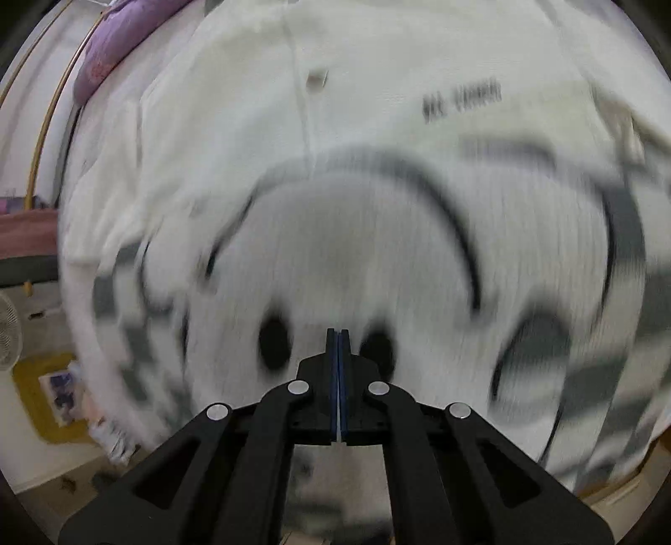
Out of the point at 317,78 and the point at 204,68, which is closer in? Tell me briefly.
Closer: the point at 317,78
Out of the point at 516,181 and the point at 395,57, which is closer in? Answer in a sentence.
That would be the point at 516,181.
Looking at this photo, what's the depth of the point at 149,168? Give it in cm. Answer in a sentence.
I'd estimate 21.1cm.
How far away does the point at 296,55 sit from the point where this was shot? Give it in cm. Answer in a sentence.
That's 16.9cm.
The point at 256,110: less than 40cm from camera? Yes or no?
yes
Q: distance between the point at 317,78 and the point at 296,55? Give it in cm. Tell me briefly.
4.4cm or so.
